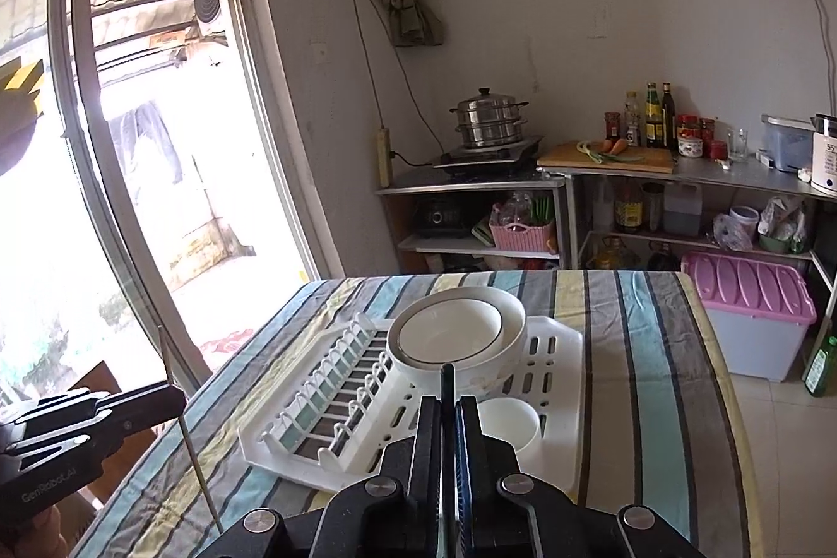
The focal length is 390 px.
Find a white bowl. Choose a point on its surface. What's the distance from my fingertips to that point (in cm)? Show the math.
Where the fingertips would meet: at (446, 418), depth: about 12.9 cm
White bowl: at (457, 330), depth: about 45.3 cm
Ahead = object depth - fingertip depth = 45.3 - 12.9 = 32.4 cm
Right of the fingertips: about 1.7 cm
Down from the fingertips: about -1.4 cm
Straight-line distance = sqrt(ahead^2 + right^2 + down^2) = sqrt(32.4^2 + 1.7^2 + (-1.4)^2) = 32.5 cm
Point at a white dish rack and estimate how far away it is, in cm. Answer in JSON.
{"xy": [320, 433], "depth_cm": 42.0}
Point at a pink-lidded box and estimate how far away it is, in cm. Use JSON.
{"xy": [759, 307], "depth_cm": 95.0}
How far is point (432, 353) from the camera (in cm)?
43.3
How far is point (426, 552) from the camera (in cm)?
6.4
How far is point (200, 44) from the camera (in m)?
2.011
